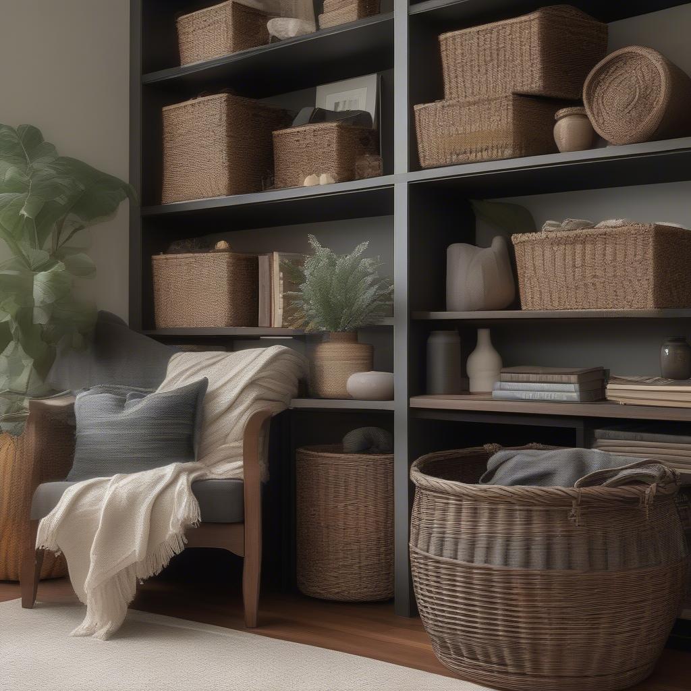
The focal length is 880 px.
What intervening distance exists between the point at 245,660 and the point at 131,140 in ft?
7.29

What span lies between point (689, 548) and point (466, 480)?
637mm

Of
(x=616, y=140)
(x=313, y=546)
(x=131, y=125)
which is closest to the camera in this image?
(x=616, y=140)

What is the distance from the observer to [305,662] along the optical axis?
223 centimetres

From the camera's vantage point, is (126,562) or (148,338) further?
(148,338)

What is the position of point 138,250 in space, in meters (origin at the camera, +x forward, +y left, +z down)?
(3.57, 0.84, -0.38)

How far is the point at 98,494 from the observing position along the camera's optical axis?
2549 mm

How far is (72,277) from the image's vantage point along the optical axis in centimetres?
305

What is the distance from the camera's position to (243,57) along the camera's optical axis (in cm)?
321

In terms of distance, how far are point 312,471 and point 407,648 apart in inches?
27.9

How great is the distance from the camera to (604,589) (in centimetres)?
197

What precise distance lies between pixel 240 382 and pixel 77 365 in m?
0.68

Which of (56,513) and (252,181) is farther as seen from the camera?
(252,181)

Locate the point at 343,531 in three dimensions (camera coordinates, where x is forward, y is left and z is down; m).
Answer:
(2.83, 0.01, 0.60)

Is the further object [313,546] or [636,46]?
[313,546]

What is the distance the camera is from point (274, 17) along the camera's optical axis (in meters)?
3.31

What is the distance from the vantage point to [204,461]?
2.75 metres

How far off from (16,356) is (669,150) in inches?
85.5

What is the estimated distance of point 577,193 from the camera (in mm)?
2951

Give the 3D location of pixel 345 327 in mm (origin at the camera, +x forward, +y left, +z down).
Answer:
(2902, 1, -59)

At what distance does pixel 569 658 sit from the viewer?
78.1 inches

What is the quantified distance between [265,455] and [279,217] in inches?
41.0

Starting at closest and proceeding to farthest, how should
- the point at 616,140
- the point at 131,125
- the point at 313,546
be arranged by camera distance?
the point at 616,140
the point at 313,546
the point at 131,125
